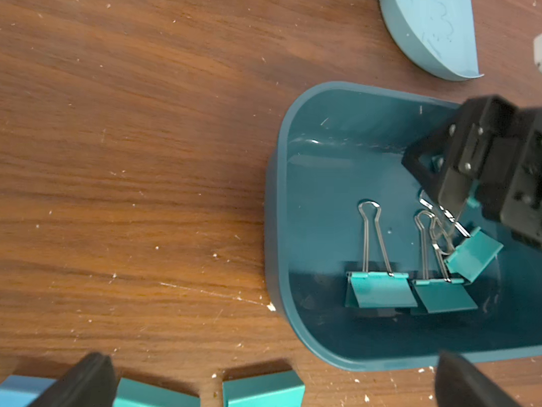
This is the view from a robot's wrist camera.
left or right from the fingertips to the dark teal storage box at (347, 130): right
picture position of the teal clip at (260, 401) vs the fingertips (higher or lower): lower
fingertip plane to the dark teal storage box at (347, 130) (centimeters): 19.8
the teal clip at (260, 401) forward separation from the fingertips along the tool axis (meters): 0.065
